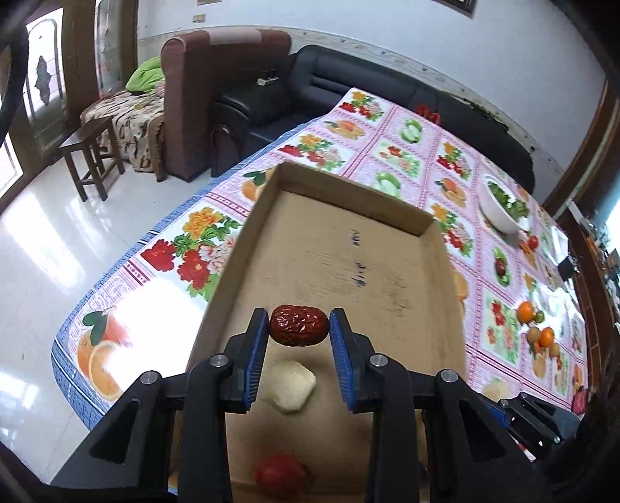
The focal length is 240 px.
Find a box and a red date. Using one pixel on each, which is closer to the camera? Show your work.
Box: pixel (326, 242), depth ~ 24.3 cm
Red date: pixel (293, 325), depth ~ 11.5 cm
Comparison: 11.5 < 24.3
Answer: red date
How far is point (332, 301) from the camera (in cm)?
20.3
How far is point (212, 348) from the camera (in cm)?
15.0
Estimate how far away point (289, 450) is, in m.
0.124
